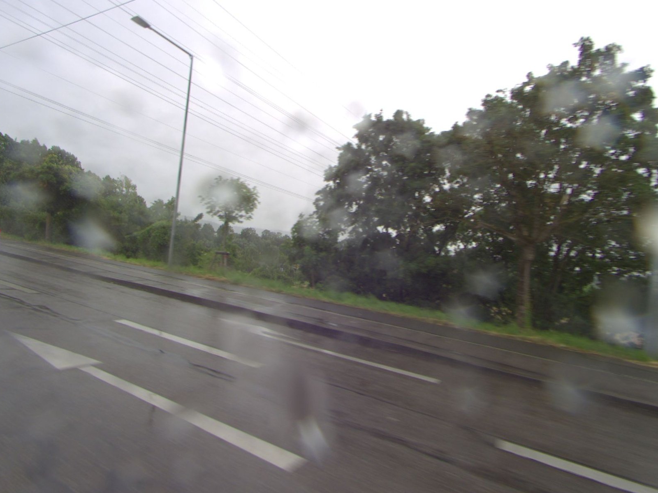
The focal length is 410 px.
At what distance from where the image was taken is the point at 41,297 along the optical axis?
8.09 metres

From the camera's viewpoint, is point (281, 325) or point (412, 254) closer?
point (281, 325)

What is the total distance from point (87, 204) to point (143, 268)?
31.2ft

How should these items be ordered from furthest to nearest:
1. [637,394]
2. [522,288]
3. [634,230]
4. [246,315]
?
[634,230]
[522,288]
[246,315]
[637,394]

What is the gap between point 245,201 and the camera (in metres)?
15.4

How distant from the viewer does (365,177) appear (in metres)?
16.7

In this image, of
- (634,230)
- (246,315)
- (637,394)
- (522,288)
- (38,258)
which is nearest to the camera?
(637,394)

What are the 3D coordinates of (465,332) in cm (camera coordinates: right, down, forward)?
(328, 199, 985)

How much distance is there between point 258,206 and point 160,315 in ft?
27.3

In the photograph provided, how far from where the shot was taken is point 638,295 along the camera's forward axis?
445 inches

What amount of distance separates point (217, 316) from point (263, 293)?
155 inches

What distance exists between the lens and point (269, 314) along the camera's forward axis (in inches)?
368

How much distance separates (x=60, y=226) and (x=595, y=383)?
27.2 metres

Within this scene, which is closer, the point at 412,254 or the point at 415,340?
the point at 415,340

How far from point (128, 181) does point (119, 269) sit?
55971mm

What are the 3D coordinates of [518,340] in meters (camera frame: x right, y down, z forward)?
(4.39, 2.11, 9.52)

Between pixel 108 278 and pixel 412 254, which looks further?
pixel 412 254

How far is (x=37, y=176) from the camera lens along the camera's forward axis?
19.7m

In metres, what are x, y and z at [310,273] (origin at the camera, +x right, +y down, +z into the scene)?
(-0.83, 1.14, 17.91)

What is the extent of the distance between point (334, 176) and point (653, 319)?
12921 millimetres

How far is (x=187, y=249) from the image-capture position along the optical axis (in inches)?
884

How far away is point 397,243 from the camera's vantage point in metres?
20.6

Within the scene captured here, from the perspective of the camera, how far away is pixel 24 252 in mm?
16398
